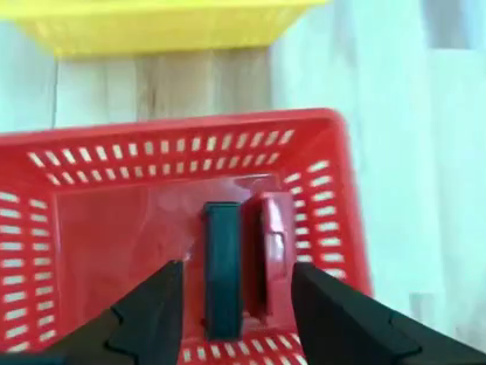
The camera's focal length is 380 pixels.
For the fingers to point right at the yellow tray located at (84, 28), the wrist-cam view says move up.
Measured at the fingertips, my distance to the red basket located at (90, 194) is one hundred twenty millimetres.
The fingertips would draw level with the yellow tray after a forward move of ninety-five millimetres.
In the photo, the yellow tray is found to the left of the gripper.
